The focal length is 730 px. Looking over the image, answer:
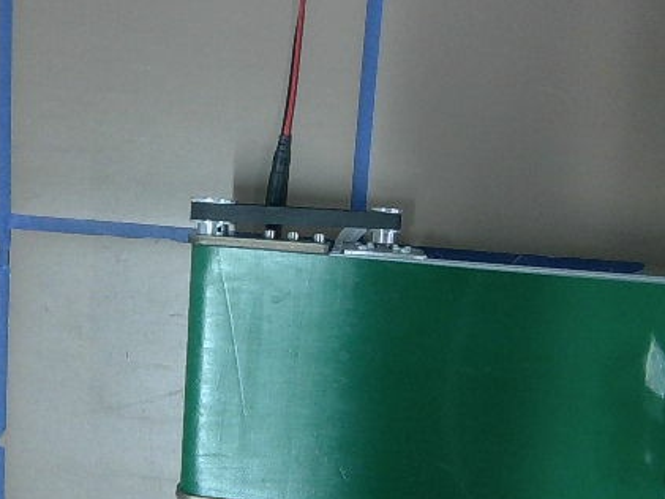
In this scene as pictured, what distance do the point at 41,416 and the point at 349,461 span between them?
0.750 ft

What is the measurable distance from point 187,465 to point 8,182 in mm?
226

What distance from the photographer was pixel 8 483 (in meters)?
0.508

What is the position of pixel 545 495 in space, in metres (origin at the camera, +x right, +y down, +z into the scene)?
(0.122, 0.140, 0.416)

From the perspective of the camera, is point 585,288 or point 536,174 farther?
point 536,174

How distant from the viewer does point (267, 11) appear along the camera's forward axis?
47.3 centimetres

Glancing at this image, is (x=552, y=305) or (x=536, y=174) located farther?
(x=536, y=174)

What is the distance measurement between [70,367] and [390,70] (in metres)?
0.294

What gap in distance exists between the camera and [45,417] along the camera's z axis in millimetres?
503

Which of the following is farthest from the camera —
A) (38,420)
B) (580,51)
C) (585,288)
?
(38,420)

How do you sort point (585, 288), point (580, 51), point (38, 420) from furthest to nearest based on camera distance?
point (38, 420), point (580, 51), point (585, 288)

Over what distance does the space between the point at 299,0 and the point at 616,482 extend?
348 millimetres

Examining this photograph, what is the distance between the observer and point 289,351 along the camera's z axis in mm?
416

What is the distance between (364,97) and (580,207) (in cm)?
15.6

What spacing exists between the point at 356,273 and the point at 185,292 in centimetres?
13.8

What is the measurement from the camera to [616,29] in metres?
0.466

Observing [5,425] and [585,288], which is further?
[5,425]

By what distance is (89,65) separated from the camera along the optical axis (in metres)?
0.481

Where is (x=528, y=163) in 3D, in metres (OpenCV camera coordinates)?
(0.125, -0.055, 0.475)

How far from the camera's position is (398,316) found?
412 millimetres

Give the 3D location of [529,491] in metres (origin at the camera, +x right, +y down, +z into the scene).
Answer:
(0.113, 0.139, 0.416)

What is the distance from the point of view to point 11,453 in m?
0.506

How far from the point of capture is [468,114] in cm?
47.4
